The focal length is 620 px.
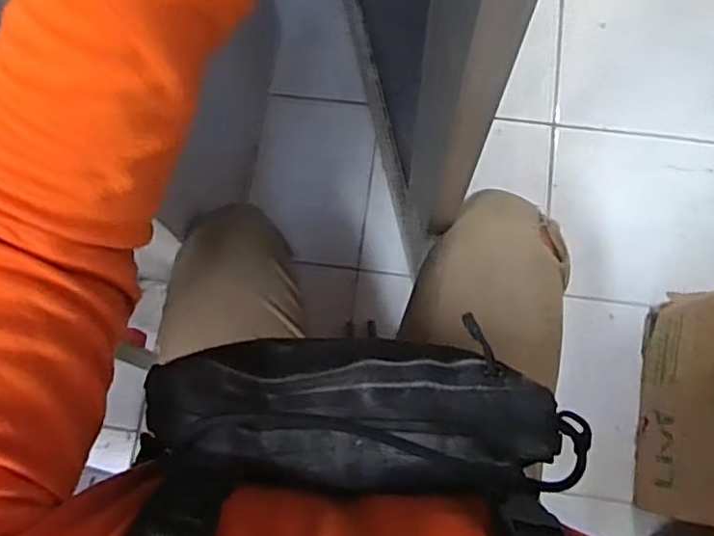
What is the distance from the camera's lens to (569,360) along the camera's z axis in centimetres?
97.7

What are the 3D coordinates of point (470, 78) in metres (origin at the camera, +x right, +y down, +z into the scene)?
(0.075, -0.124, 0.407)

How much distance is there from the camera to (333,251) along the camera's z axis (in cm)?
101.6

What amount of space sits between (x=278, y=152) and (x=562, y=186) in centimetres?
47.9

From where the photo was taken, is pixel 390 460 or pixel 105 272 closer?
pixel 105 272

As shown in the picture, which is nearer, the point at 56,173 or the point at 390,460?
the point at 56,173

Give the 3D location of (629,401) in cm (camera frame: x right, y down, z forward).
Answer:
(42.1, 20.6, 95.3)

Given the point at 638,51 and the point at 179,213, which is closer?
the point at 179,213

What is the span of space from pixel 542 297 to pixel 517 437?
307mm

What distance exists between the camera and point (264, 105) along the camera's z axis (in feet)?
3.497

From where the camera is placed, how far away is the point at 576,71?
1133 mm

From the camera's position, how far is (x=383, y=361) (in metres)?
0.378

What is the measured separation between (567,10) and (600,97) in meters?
0.169

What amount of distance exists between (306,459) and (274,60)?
0.899 meters

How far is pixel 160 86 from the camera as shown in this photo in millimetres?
250

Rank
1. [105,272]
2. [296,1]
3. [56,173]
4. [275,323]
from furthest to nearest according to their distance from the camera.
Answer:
[296,1] > [275,323] > [105,272] > [56,173]

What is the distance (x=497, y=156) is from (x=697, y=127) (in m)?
0.342

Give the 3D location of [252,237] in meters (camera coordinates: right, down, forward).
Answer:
(-0.123, -0.036, 0.734)

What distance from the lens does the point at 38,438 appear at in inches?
9.90

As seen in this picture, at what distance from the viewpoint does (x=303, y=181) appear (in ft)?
3.430

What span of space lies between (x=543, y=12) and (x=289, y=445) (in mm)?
1022

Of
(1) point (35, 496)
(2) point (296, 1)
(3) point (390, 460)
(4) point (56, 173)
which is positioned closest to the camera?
(1) point (35, 496)

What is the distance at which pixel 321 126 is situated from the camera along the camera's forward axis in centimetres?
105.9
